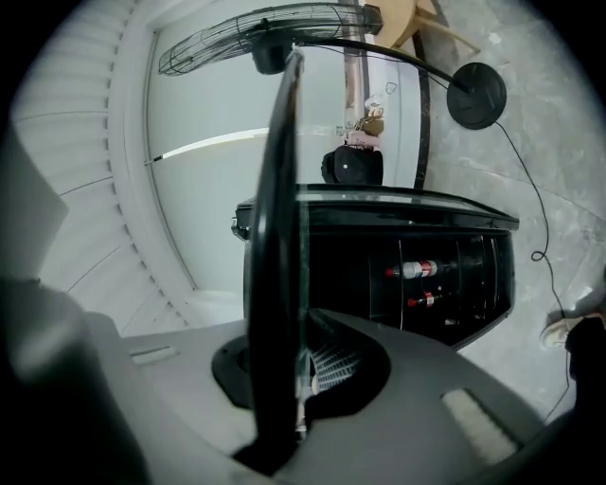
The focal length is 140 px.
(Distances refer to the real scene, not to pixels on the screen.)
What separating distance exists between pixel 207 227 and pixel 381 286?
1.55m

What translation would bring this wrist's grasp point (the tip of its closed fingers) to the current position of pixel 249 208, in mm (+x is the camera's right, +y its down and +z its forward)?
(-100, -108, 151)

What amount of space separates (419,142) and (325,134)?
2.425 feet

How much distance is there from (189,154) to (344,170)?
53.54 inches

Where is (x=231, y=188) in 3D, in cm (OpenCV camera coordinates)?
(-65.4, -43.8, 113.8)

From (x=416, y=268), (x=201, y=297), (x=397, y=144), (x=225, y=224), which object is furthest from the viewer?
(x=201, y=297)

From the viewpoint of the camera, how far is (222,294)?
1.69 metres

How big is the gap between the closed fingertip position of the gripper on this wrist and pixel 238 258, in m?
1.55

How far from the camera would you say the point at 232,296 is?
1.67 meters

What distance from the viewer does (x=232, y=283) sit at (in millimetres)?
1639

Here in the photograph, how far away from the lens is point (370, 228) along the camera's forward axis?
29.1cm

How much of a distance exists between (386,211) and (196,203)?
1.57 m

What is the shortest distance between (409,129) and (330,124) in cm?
59.1

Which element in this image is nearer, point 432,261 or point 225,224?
point 432,261

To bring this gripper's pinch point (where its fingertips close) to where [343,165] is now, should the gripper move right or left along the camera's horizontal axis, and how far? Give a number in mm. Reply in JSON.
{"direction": "right", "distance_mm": 279}

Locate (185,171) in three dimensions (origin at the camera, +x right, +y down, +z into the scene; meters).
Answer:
(-1.142, -0.624, 1.042)

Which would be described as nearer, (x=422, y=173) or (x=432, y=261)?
(x=432, y=261)

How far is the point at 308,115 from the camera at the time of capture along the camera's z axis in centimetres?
89.7

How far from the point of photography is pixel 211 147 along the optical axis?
971 mm

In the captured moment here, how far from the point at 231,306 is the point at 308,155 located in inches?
73.59

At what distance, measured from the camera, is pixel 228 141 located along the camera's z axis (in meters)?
0.96

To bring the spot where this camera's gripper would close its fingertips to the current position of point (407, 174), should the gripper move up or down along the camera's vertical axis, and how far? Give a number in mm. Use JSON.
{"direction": "up", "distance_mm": 531}

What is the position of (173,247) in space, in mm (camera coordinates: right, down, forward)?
(-1625, 122, 1387)

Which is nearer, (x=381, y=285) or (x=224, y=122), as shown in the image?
(x=381, y=285)

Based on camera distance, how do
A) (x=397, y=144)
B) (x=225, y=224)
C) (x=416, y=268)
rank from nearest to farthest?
1. (x=416, y=268)
2. (x=397, y=144)
3. (x=225, y=224)

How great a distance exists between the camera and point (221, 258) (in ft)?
4.80

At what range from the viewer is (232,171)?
3.537ft
